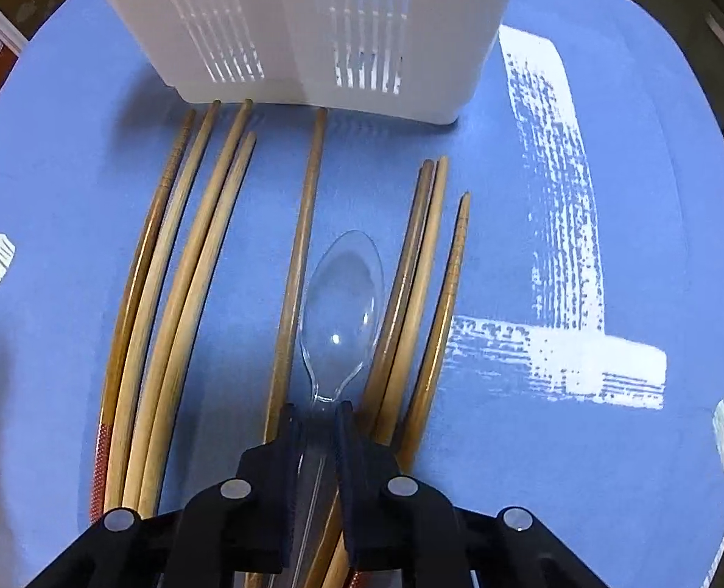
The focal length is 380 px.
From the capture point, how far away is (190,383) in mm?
127

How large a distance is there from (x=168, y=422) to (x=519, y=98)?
0.704 ft

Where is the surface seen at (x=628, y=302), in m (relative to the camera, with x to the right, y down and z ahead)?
(0.121, 0.001, 0.138)

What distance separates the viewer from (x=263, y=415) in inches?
4.94

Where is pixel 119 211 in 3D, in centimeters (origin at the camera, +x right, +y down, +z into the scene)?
(-10.8, -4.0, 14.2)

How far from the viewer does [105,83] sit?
6.32 inches

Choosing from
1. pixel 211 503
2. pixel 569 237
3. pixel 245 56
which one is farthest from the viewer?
pixel 569 237

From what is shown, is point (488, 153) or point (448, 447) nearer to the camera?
point (448, 447)

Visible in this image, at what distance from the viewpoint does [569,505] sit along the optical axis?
4.74 inches

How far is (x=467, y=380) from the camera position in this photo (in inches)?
5.13

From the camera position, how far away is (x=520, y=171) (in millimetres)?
149

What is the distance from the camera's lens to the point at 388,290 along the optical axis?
0.14 m

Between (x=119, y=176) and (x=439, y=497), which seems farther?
(x=119, y=176)

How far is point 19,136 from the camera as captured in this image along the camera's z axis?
0.16 metres

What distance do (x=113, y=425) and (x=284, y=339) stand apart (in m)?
0.08

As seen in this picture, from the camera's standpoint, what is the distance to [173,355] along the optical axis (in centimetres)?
12.5

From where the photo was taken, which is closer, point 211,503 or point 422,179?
point 211,503

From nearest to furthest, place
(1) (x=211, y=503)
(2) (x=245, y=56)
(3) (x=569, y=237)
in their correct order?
(1) (x=211, y=503) < (2) (x=245, y=56) < (3) (x=569, y=237)

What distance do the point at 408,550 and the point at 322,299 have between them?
9.2 centimetres

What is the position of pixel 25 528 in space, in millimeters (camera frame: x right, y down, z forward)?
(-173, 121, 106)

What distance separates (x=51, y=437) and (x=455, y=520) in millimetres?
171

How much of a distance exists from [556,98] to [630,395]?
0.486 ft

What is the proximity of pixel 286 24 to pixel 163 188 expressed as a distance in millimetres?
87
